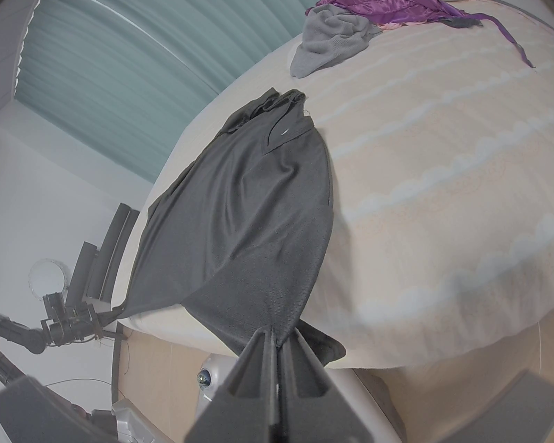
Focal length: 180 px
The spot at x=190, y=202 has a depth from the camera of 13.9 inches.
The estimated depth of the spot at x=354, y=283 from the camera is 4.6 inches.
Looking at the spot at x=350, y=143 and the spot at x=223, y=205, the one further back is the spot at x=223, y=205.
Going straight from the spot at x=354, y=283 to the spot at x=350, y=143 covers 5.5 inches.
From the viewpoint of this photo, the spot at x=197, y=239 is 10.1 inches away.
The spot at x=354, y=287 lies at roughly 4.6 inches from the camera.
